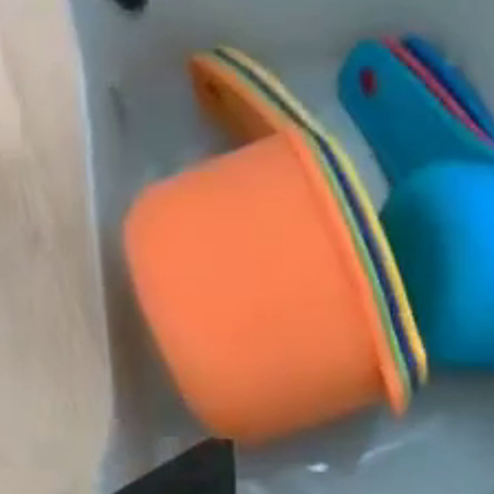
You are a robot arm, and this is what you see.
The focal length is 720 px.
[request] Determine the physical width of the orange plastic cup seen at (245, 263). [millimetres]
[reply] Around 58 mm
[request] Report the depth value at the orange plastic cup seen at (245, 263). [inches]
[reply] Around 7 in
